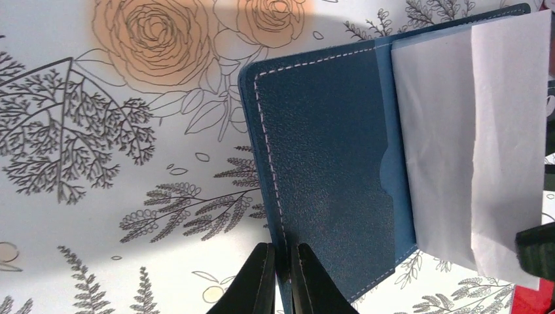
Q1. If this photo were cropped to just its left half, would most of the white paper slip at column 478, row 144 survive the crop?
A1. No

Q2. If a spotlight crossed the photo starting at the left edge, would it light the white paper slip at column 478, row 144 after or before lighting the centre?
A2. After

